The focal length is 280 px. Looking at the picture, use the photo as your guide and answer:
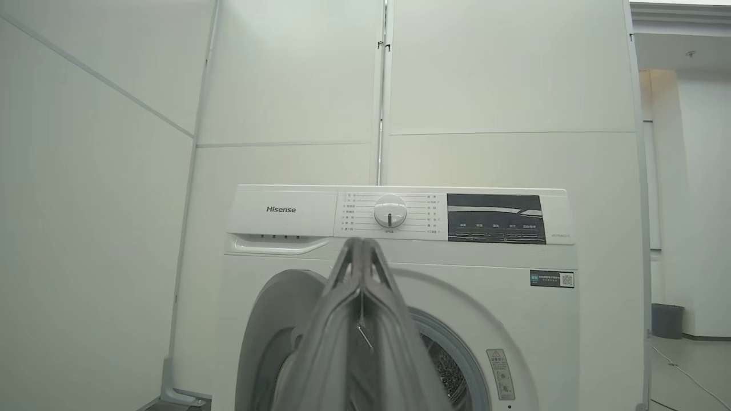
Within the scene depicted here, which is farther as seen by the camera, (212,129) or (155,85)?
(212,129)

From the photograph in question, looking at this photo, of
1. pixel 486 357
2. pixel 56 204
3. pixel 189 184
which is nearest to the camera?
pixel 486 357

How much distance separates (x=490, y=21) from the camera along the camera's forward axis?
1.043 meters

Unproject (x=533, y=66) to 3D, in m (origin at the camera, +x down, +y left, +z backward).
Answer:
(-0.560, -0.622, -1.003)

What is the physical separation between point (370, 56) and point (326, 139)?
0.378 meters

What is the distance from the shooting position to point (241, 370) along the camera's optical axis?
0.450 m

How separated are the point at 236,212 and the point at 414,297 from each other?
1.171ft

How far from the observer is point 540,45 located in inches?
39.58

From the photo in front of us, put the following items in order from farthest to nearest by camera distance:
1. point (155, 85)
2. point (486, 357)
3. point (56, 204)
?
point (155, 85), point (56, 204), point (486, 357)

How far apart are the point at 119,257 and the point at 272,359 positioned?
2.702ft

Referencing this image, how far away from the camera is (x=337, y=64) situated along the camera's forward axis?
1.131 meters

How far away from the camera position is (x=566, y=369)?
398mm

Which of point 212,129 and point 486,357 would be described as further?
point 212,129

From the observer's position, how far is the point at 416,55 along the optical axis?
1.078 meters

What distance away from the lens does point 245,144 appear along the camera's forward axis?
46.01 inches

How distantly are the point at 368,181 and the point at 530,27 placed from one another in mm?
844

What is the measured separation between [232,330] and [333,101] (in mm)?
927

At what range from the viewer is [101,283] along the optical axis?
0.849 meters

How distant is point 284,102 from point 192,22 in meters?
0.520

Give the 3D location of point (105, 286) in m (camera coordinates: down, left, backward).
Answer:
(0.219, 0.828, -0.863)

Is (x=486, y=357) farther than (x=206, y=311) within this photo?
No

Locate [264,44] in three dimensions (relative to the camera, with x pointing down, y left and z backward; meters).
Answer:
(-0.755, 0.435, -1.194)

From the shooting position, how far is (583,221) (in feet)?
3.087
